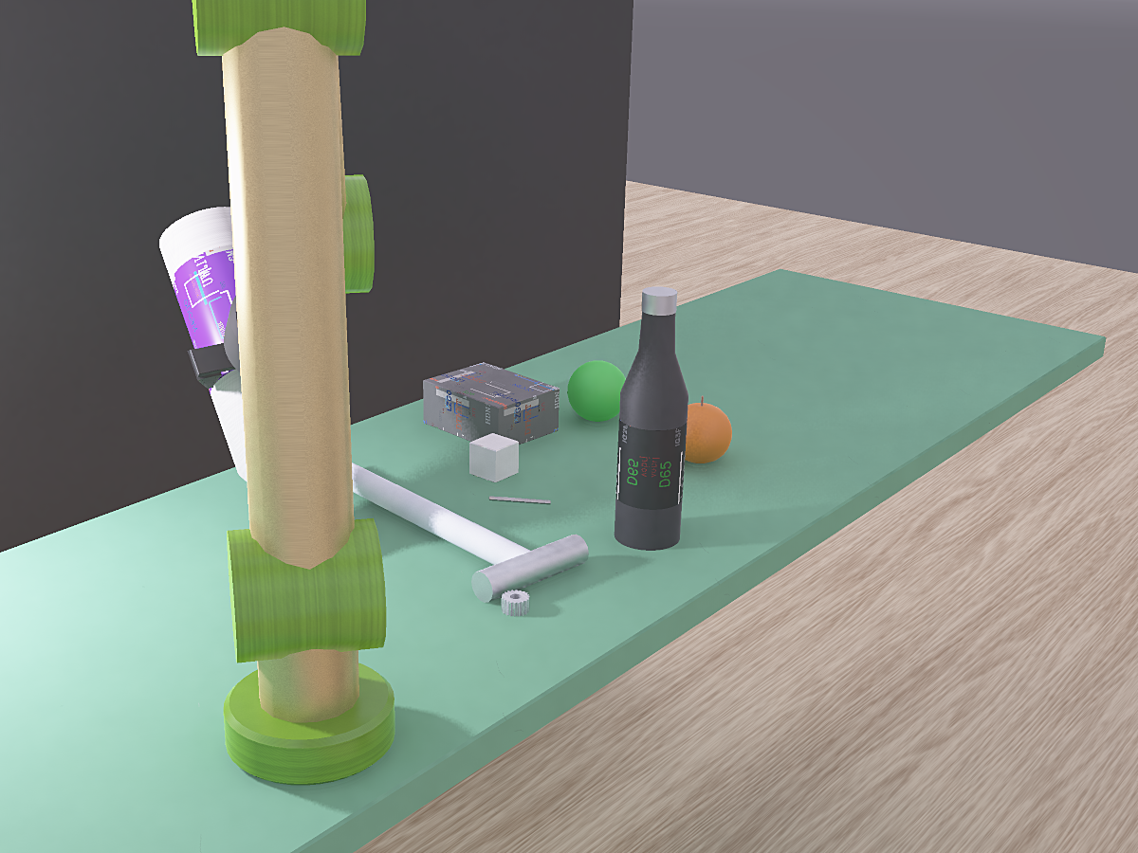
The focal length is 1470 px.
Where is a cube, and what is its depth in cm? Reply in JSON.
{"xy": [493, 458], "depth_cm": 143.3}
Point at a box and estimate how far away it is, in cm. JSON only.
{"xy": [490, 404], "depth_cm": 150.7}
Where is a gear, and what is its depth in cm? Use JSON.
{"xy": [515, 603], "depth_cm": 118.3}
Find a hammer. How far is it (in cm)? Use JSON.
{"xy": [475, 539], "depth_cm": 127.3}
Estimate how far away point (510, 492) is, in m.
1.421
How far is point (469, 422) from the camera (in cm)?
153.4
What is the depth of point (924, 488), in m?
3.466
